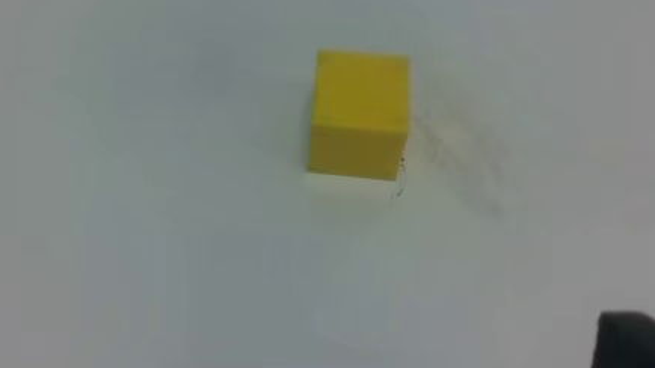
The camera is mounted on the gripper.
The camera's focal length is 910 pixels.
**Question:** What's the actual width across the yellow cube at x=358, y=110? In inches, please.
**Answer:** 1.6

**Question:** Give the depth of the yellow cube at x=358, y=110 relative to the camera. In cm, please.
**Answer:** 37.5

